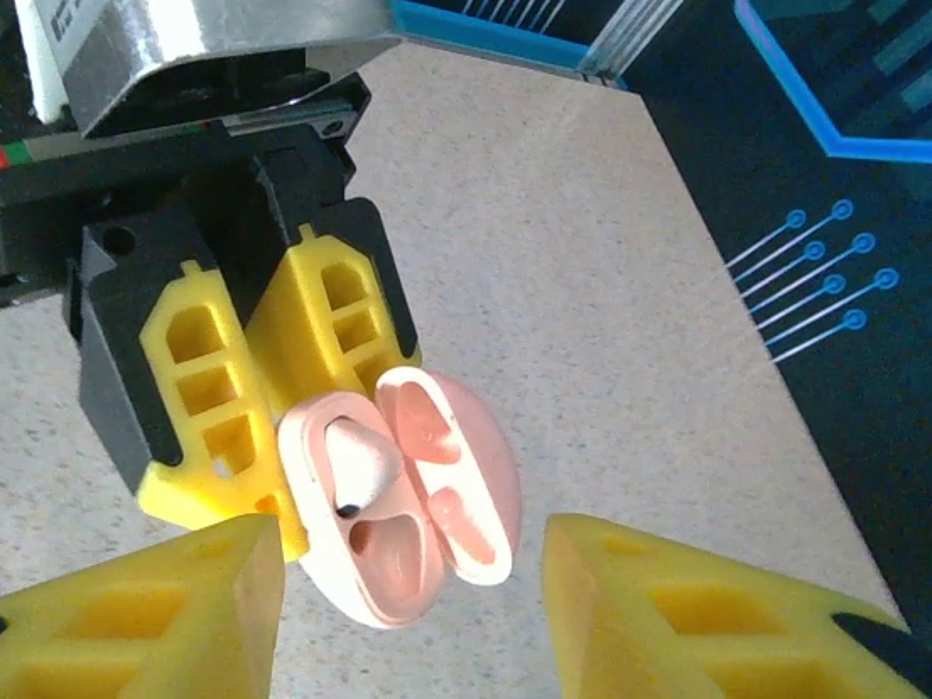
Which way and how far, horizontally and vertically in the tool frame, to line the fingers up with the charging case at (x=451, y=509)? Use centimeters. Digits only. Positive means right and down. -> [0.9, 2.6]
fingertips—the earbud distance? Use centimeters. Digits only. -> 3.2
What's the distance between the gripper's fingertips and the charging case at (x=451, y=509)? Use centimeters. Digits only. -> 4.4
